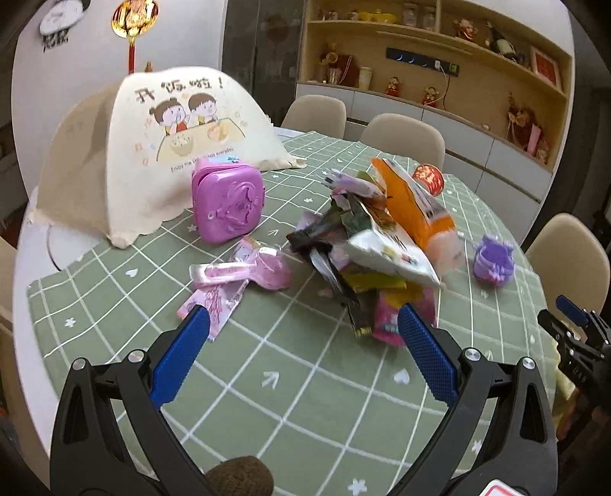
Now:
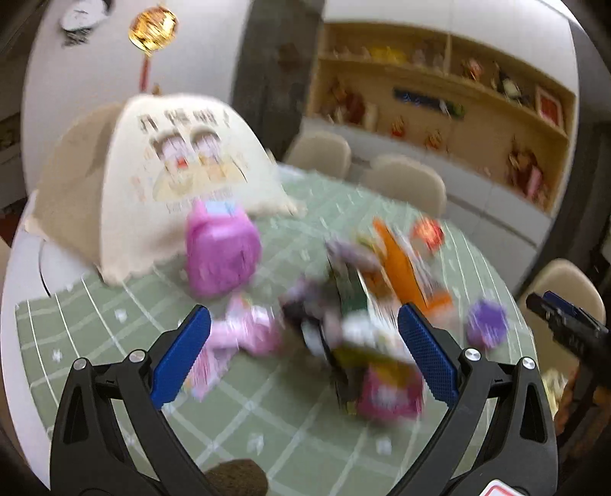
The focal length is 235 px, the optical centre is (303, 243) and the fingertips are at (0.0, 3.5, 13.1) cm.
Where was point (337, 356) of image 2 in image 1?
[346, 278]
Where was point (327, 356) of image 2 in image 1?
[338, 280]
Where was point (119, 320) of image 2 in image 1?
[132, 277]
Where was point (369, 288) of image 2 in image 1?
[372, 215]
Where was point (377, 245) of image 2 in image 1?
[376, 176]
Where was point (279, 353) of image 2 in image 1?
[290, 286]
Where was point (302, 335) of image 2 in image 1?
[311, 263]
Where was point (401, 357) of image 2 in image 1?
[411, 269]
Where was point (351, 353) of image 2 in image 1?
[361, 275]
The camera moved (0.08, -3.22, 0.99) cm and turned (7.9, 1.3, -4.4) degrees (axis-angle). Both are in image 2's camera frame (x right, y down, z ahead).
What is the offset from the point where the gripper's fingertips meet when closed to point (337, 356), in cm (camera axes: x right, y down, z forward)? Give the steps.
Same point in image 1: (346, 278)
Lens distortion: too large to triangulate
Depth ≈ 16.9 cm
Right of the camera ≈ 2.7 cm
Down from the camera ≈ 8.9 cm
From the fingertips = (right, down, depth) − fingertips = (2.7, 8.9, 16.9) − (0.0, 3.5, 13.1) = (2.7, 5.4, 3.8) cm
If I closed now, would that point be between the fingertips? no
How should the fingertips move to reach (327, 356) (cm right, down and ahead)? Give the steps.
Same point in image 1: (338, 280)
Lens distortion: too large to triangulate
Depth ≈ 16.3 cm
Right of the camera ≈ 1.9 cm
Down from the camera ≈ 8.6 cm
From the fingertips = (right, down, depth) − fingertips = (1.9, 8.6, 16.3) − (0.0, 3.5, 13.1) = (1.9, 5.1, 3.2) cm
If I closed now, would that point be between the fingertips? no
